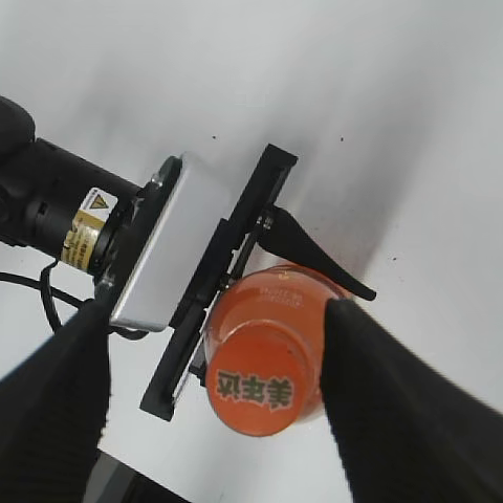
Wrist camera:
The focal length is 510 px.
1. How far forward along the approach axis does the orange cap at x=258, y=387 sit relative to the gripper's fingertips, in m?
Roughly 0.013m.
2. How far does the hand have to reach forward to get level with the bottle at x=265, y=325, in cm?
I'd say 3.1cm.
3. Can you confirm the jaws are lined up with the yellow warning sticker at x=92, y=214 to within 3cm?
Nope.
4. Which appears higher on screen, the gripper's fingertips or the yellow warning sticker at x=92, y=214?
In the frame, the yellow warning sticker at x=92, y=214 appears higher than the gripper's fingertips.
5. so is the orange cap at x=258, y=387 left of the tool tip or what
Nope.
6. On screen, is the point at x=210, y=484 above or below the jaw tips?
The point at x=210, y=484 appears below the jaw tips in the photo.
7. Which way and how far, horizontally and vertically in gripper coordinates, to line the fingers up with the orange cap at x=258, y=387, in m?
To center the orange cap at x=258, y=387 on the tool axis, the gripper moves 0.012m to the right and 0.025m down.
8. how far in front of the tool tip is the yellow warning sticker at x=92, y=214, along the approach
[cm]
14.0cm.
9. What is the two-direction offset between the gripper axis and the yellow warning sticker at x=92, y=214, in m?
The gripper should go 0.060m to the left and 0.025m down.
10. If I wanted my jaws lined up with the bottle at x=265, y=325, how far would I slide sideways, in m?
0.015m to the right, more or less.
